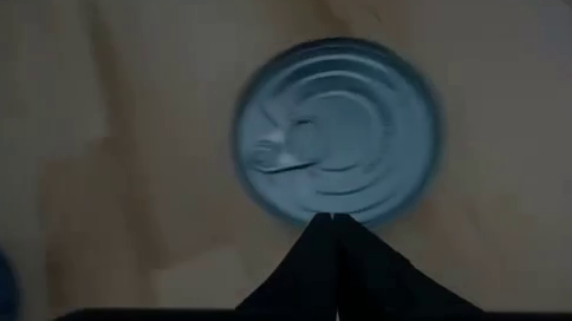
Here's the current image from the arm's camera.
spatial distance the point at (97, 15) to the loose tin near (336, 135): 0.17m
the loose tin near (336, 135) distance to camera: 0.18m
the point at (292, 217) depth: 0.18m
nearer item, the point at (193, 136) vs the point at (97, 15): The point at (193, 136)
